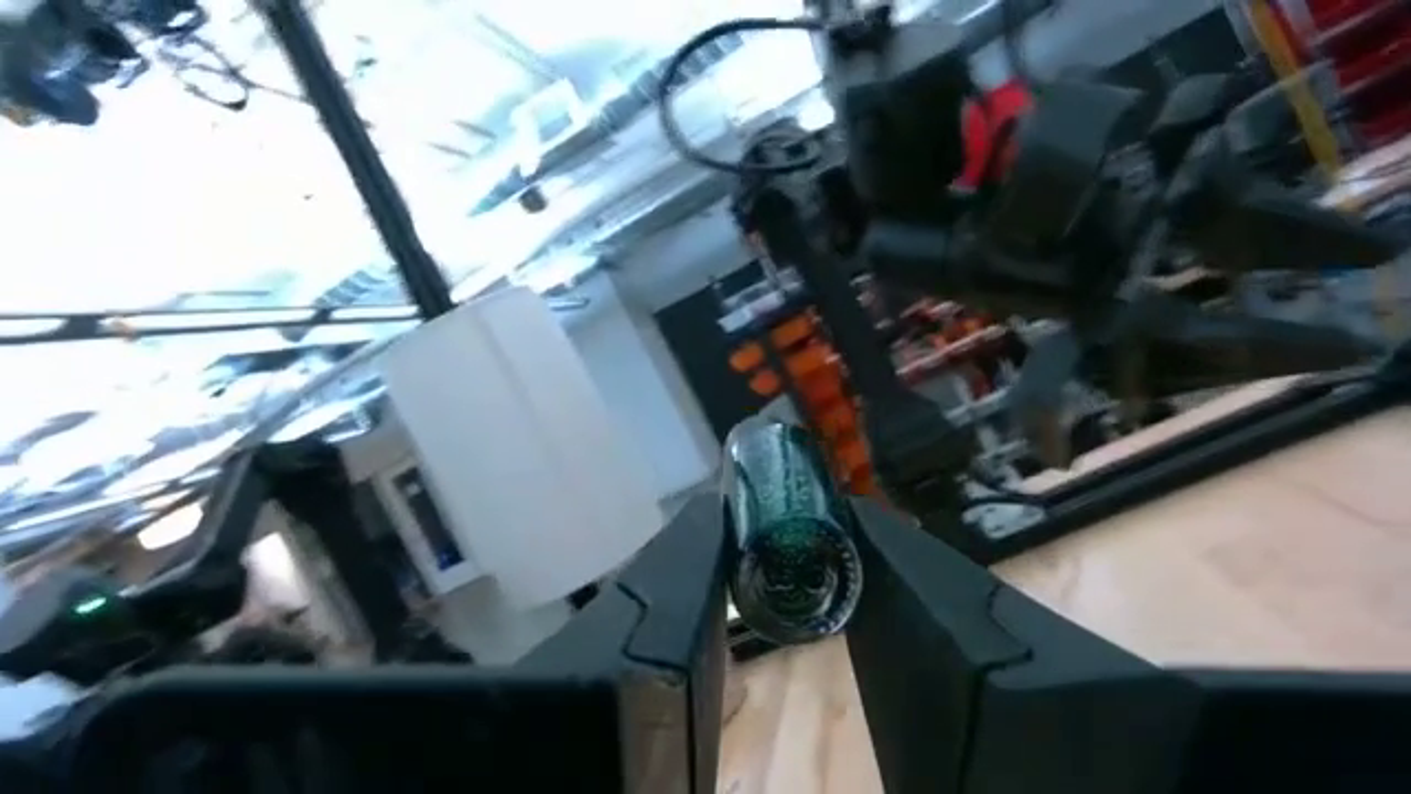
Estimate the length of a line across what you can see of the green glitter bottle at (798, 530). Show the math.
True size: about 1.4 cm
Opposite edges: (734, 533), (844, 528)
Size in pixels = sqrt((844 - 734)^2 + (533 - 528)^2) = 110 px
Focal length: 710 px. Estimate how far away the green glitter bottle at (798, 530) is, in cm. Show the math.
Depth = focal length * true size / size in pixels = 710 * 1.4 / 110 = 9.0 cm
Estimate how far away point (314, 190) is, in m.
3.80
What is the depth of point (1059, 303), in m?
0.31
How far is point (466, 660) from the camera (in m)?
0.84
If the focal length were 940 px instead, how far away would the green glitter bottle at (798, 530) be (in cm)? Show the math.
Depth = focal length * true size / size in pixels = 940 * 1.4 / 110 = 12.0 cm
